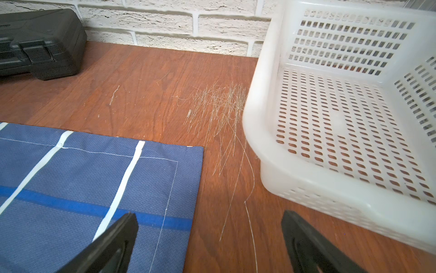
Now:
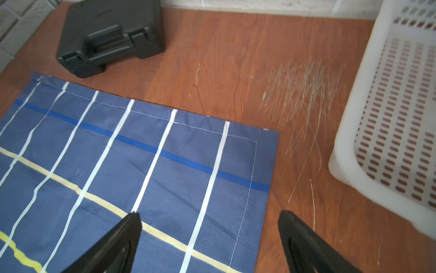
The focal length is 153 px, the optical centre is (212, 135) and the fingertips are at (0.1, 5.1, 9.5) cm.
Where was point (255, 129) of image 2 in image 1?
[177, 147]
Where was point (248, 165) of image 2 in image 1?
[163, 194]
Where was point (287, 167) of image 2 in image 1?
[216, 189]
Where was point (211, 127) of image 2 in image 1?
[118, 150]
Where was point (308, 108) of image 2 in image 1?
[234, 122]
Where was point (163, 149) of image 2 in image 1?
[27, 188]
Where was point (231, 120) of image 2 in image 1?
[148, 139]
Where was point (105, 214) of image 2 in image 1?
out of view
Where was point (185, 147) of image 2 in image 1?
[70, 181]
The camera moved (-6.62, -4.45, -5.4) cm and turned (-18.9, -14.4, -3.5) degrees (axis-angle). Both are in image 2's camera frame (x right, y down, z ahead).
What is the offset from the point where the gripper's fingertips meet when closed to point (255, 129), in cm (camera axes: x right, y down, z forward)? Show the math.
Match in image 1: (177, 147)
Lens distortion: small
With the camera's turn undone = (177, 147) rotated by (18.9, 14.4, 3.5) degrees = (217, 95)
Shift in x = 217 - 255 = -38 px
Pixels from centre = 217 - 212 = 5 px
Depth = (focal length * move right - pixels from centre * move ahead) / shift = (153 * (-6.62) - 5 * (-5.4)) / (-38) = (-1012.86 - (-27)) / (-38) = -985.86 / (-38) = 25.9 cm
Right of the camera = (x - centre x) * depth / focal length = (255 - 212) * 25.9 / 153 = 7.3 cm
Down from the camera = (y - centre y) * depth / focal length = (129 - 135) * 25.9 / 153 = -1.0 cm
Offset = (right, down, depth) - fingertips = (7.3, -1.0, 25.9) - (0.1, 5.1, 9.5) = (7.2, -6.1, 16.4) cm
If I closed now, would that point be between the fingertips? no
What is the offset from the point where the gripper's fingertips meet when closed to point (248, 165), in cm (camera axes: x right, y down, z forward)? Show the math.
Match in image 1: (163, 194)
Lens distortion: small
With the camera's turn undone = (163, 194) rotated by (18.9, 14.4, 3.5) degrees = (203, 138)
Shift in x = 203 - 248 = -45 px
Pixels from centre = 203 - 212 = -9 px
Depth = (focal length * move right - pixels from centre * move ahead) / shift = (153 * (-6.62) - (-9) * (-5.4)) / (-45) = (-1012.86 - 48.6) / (-45) = -1061.46 / (-45) = 23.6 cm
Right of the camera ≈ 5.6 cm
Down from the camera ≈ 4.4 cm
Offset = (right, down, depth) - fingertips = (5.6, 4.4, 23.6) - (0.1, 5.1, 9.5) = (5.5, -0.7, 14.1) cm
If I closed now, would that point be between the fingertips? no
